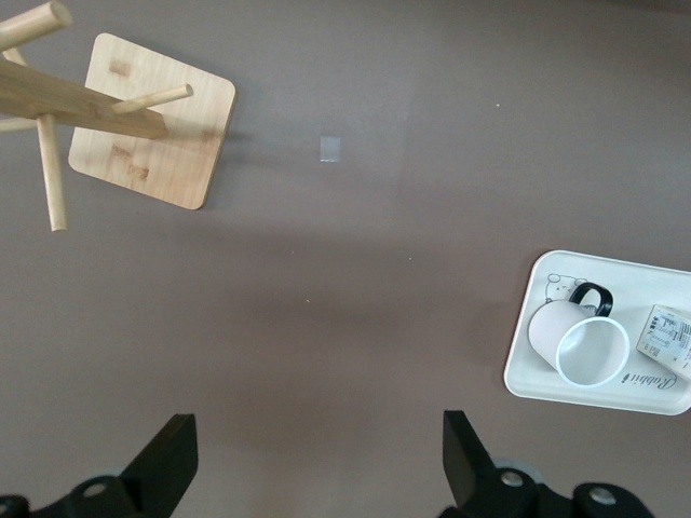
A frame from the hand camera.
Question: Give the horizontal offset in the image from the fingertips to the wooden block at x=168, y=167.
Answer: Left 21.0 cm.

Question: quick one: wrist camera frame, up or down for the fingers to point at the wooden block at x=168, y=167
Answer: Up.

Question: The wooden block at x=168, y=167 — how far ahead of the fingertips along the approach axis?
Answer: 35.7 cm.

